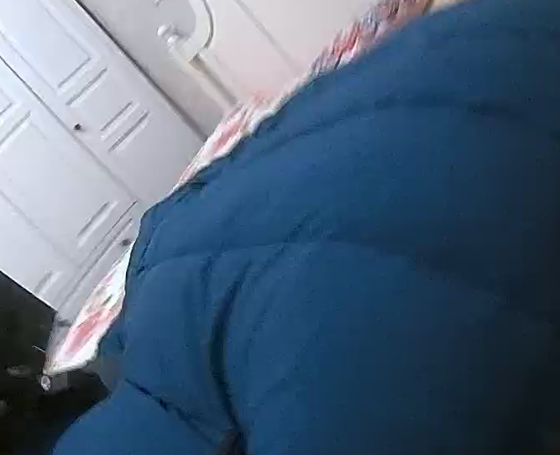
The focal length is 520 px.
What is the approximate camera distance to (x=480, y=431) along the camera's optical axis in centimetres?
8.0

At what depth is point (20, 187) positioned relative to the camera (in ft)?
6.90

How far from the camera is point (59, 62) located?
218.6 centimetres

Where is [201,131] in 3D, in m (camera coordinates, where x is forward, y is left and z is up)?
(2.517, 0.391, 0.474)

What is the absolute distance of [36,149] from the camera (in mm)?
2140

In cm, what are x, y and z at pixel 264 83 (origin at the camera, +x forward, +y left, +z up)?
(190.3, 7.1, 53.9)

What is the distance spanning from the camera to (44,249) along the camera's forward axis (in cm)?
215.0

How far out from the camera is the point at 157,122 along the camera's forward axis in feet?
7.95

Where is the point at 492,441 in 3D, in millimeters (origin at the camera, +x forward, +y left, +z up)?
(79, -36, -37)

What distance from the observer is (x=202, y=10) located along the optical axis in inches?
70.14

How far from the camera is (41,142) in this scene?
2151mm

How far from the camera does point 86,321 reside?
1.884ft
